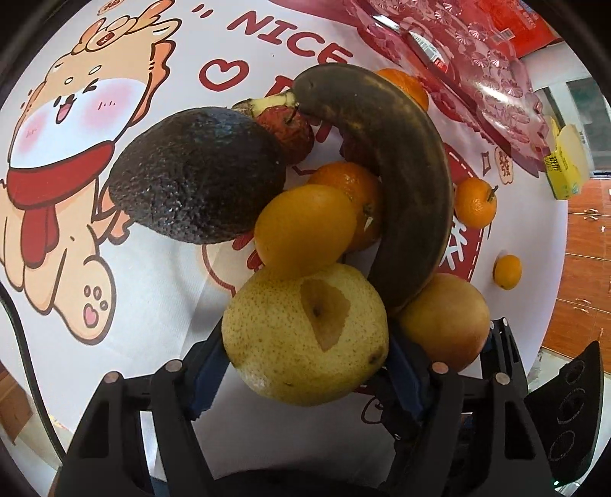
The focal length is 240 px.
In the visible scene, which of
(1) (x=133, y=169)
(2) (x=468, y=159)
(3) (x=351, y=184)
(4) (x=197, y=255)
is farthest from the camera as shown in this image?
(2) (x=468, y=159)

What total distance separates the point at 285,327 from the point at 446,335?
0.245 ft

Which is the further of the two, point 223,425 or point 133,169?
point 223,425

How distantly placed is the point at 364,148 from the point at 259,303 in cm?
7.8

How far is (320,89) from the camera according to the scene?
8.7 centimetres

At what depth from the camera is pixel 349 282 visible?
0.094 metres

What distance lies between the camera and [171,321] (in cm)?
11.5

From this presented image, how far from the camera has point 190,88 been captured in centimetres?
10.0

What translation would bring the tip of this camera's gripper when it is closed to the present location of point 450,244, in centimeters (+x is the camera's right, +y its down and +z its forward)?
(11.6, -4.6, 2.9)

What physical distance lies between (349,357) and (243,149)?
0.084 metres

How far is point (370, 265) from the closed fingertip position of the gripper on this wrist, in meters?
0.053

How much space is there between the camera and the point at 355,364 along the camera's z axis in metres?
0.082

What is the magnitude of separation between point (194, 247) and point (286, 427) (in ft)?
0.464

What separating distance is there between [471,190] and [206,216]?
16.8cm

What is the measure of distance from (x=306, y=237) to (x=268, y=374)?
2.08 inches

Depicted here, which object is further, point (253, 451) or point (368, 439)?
point (368, 439)

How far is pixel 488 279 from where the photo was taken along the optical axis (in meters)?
0.181

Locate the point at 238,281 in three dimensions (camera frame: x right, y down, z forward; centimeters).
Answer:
(-3.5, 1.2, 12.3)

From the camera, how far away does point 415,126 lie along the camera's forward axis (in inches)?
2.82

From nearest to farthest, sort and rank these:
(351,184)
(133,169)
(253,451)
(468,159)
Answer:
(133,169), (351,184), (253,451), (468,159)

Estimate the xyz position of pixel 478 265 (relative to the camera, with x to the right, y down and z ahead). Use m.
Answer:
(0.161, 0.005, 0.174)

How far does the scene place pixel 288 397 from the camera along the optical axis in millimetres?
83

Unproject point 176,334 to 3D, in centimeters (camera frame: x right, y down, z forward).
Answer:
(-7.4, 4.3, 11.7)

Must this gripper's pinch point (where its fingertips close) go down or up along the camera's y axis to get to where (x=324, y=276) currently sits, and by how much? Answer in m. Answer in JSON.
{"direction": "up", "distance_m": 0.028}

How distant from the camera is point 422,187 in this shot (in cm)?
7.9

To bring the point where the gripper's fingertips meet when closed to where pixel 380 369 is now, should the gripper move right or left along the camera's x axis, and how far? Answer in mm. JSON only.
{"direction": "right", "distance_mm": 37}
